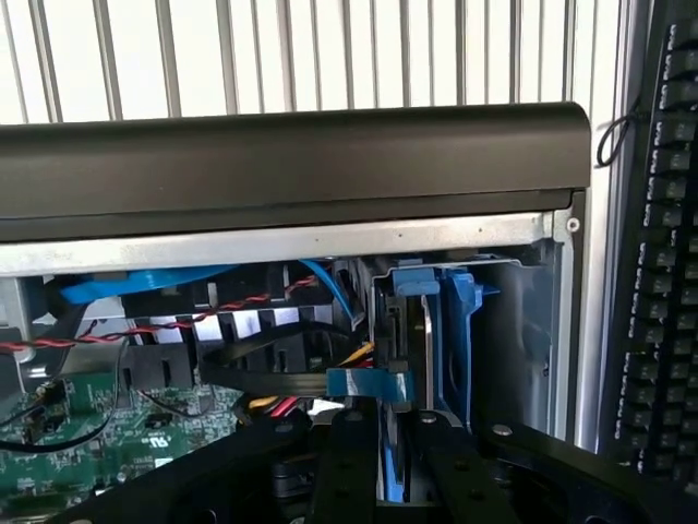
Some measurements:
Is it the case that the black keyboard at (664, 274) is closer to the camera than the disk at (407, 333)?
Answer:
No
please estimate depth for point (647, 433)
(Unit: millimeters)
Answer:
Approximately 330 millimeters
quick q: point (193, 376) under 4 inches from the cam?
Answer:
No
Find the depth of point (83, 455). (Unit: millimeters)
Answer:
Approximately 311 millimeters
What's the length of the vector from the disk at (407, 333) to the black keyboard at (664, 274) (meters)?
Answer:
Approximately 0.242 meters
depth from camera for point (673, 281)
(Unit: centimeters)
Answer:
Approximately 31.0 centimeters
